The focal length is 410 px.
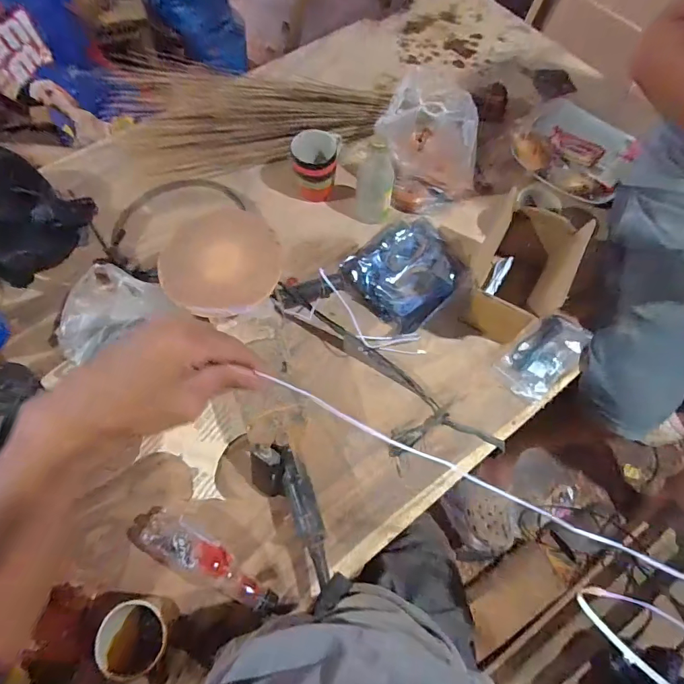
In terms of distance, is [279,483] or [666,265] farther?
[666,265]

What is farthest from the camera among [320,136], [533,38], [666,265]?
[533,38]

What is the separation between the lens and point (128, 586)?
571 mm

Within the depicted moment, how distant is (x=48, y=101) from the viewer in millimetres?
1469

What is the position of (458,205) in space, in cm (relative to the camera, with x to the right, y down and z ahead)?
(23.2, -27.3, 81.8)

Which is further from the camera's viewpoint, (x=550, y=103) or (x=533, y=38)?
(x=533, y=38)

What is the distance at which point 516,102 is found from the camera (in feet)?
3.041

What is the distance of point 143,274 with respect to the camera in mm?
764

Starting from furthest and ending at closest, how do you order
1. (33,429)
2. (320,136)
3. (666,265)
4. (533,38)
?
(533,38) → (320,136) → (666,265) → (33,429)

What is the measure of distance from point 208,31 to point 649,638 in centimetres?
225.7

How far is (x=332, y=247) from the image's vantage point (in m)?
0.805

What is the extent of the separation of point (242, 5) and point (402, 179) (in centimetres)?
187.2

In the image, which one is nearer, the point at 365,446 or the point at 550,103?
the point at 365,446

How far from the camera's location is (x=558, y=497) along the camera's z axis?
132.3 centimetres

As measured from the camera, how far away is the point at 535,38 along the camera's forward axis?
3.423ft

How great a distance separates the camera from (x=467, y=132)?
0.752 meters

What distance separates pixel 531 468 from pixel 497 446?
2.762 feet

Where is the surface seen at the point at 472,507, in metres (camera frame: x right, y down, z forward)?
(0.348, 0.441, 1.092)

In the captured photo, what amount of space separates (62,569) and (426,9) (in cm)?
139.4

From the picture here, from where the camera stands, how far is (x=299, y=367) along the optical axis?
69.2 centimetres

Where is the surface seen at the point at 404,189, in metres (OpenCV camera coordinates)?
(0.124, -0.300, 0.804)

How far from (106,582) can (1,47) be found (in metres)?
1.685

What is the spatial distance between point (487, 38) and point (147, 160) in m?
0.883
